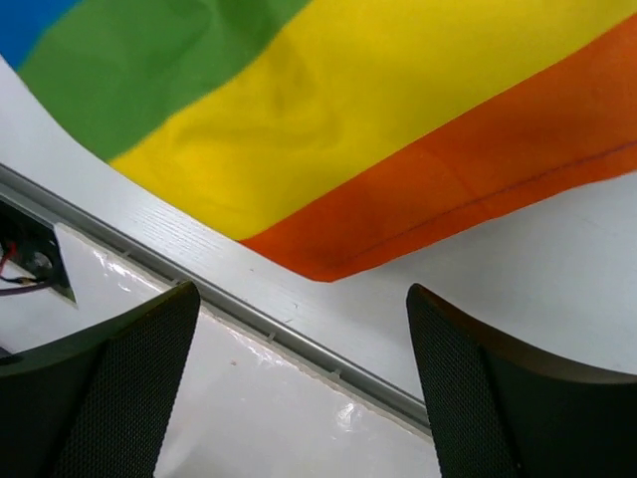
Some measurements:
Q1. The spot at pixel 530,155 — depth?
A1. 14.3 centimeters

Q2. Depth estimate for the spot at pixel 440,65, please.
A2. 13.5 centimeters

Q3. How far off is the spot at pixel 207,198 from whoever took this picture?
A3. 21.3 centimeters

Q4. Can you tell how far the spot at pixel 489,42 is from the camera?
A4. 12.6 centimeters

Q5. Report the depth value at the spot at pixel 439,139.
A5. 15.2 centimeters

